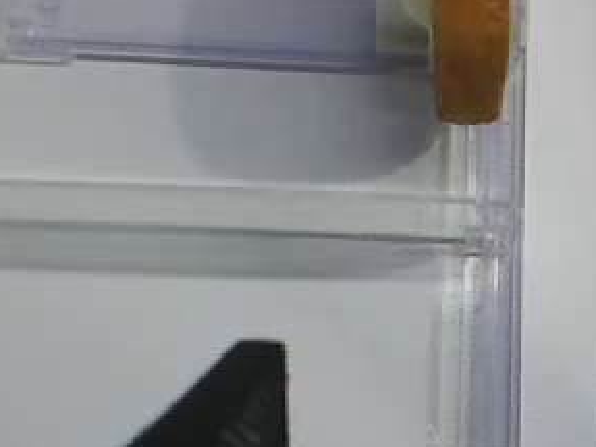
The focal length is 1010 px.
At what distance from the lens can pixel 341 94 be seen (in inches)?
13.32

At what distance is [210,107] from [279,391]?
23.7 cm

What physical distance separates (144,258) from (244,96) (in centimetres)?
6.1

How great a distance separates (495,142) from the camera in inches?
12.96

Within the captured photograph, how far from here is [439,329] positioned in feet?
1.045

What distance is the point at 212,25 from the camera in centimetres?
34.8

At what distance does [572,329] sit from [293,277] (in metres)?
0.090

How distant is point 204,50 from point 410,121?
0.073 m

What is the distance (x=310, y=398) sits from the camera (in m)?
0.319

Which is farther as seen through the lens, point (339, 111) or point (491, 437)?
point (339, 111)

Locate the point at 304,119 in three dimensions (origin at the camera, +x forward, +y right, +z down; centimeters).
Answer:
(33.8, 0.2, -3.4)

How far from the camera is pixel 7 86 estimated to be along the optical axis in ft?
1.150

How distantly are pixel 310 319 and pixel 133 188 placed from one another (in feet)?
0.234

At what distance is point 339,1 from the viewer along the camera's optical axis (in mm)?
346

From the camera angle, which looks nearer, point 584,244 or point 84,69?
point 584,244

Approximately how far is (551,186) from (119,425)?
153 mm

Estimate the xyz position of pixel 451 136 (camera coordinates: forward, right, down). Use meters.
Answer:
(0.331, 0.050, -0.029)

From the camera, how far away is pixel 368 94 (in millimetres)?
337

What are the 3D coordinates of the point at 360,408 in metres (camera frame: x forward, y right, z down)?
(0.316, 0.019, 0.057)

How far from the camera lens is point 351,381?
1.044 feet

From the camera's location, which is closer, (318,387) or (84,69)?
(318,387)
